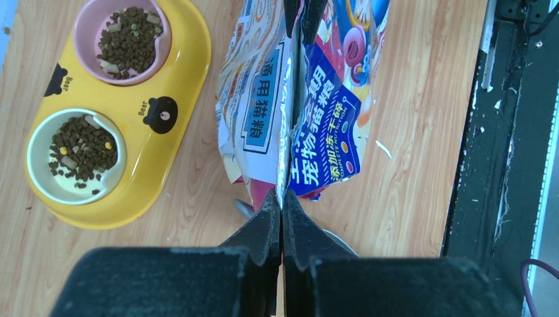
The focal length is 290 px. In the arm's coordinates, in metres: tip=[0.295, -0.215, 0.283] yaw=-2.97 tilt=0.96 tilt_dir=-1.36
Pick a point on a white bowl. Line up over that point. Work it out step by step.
White bowl: at (39, 172)
Spot straight below the gripper: (292, 185)
Error right in the picture ≈ -0.344 m
Error up in the picture ≈ 0.016 m
Picture right, in the arm's axes = (cos(yaw), sin(yaw)) = (cos(-2.97), sin(-2.97)) = (-0.985, -0.171)
Picture up, in the arm's axes = (-sin(yaw), cos(yaw)) = (0.171, -0.985)
Move = error right · picture right + error up · picture up = -0.344 · (-0.985, -0.171) + 0.016 · (0.171, -0.985) = (0.342, 0.043) m
Goal = tip + move = (0.295, -0.215) + (0.342, 0.043) = (0.637, -0.172) m
Distance to move = √(0.342² + 0.043²) = 0.345 m
Already lined up (within 0.02 m)? 0.345 ≥ 0.02, so no
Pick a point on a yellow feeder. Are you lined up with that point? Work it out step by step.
Yellow feeder: at (178, 79)
Spot straight below the gripper: (292, 185)
Error right in the picture ≈ -0.159 m
Error up in the picture ≈ 0.145 m
Picture right, in the arm's axes = (cos(yaw), sin(yaw)) = (cos(-2.97), sin(-2.97)) = (-0.985, -0.171)
Picture up, in the arm's axes = (-sin(yaw), cos(yaw)) = (0.171, -0.985)
Move = error right · picture right + error up · picture up = -0.159 · (-0.985, -0.171) + 0.145 · (0.171, -0.985) = (0.181, -0.116) m
Goal = tip + move = (0.295, -0.215) + (0.181, -0.116) = (0.476, -0.331) m
Distance to move = √(0.181² + (-0.116)²) = 0.215 m
Lined up (within 0.02 m)? 0.215 ≥ 0.02, so no
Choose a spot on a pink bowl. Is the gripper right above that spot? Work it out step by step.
Pink bowl: at (166, 49)
Spot straight below the gripper: (292, 185)
Error right in the picture ≈ -0.170 m
Error up in the picture ≈ 0.181 m
Picture right, in the arm's axes = (cos(yaw), sin(yaw)) = (cos(-2.97), sin(-2.97)) = (-0.985, -0.171)
Picture up, in the arm's axes = (-sin(yaw), cos(yaw)) = (0.171, -0.985)
Move = error right · picture right + error up · picture up = -0.170 · (-0.985, -0.171) + 0.181 · (0.171, -0.985) = (0.198, -0.149) m
Goal = tip + move = (0.295, -0.215) + (0.198, -0.149) = (0.493, -0.364) m
Distance to move = √(0.198² + (-0.149)²) = 0.248 m
Lined up (within 0.02 m)? 0.248 ≥ 0.02, so no
